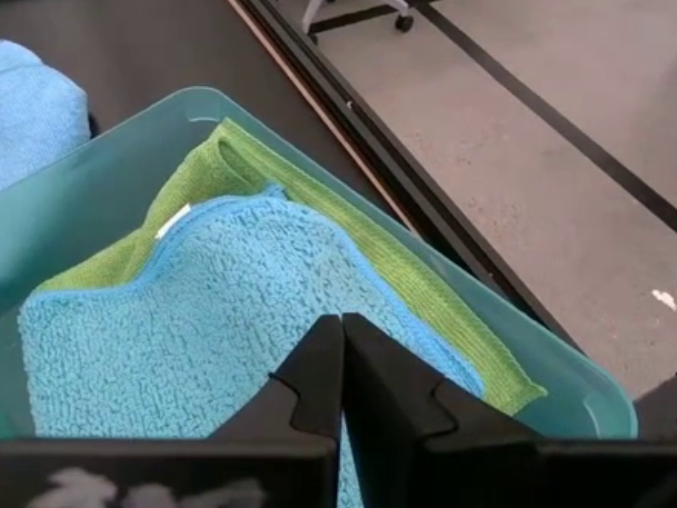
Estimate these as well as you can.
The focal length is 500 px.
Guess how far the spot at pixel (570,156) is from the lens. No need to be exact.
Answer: Approximately 62 in.
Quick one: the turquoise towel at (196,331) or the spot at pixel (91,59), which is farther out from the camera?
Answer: The spot at pixel (91,59).
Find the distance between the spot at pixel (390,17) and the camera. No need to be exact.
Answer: Approximately 77 in.
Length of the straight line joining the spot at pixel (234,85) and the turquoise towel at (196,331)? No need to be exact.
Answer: Approximately 10 in.
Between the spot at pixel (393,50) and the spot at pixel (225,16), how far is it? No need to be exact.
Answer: Approximately 61 in.
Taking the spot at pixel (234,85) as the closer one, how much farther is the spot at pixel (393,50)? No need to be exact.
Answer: Approximately 58 in.
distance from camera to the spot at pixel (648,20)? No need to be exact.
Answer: Approximately 81 in.
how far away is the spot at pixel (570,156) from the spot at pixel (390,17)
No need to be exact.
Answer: Approximately 35 in.
